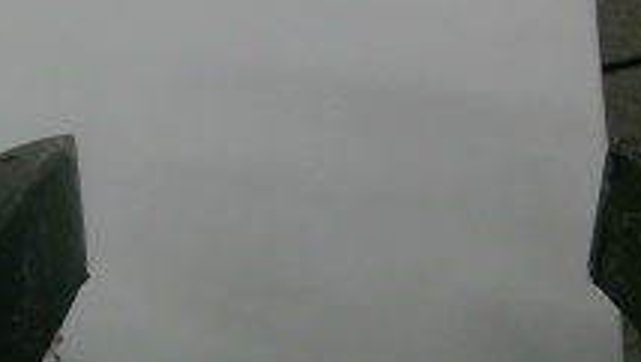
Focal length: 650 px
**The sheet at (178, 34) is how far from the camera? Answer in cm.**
It's roughly 16.1 cm from the lens.

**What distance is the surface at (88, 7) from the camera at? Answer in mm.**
About 167 mm.

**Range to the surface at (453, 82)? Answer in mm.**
Maybe 154 mm.

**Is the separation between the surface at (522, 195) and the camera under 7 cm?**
no

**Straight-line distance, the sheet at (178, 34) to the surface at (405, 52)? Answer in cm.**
5.7 cm or so.

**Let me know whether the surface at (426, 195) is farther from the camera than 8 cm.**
yes

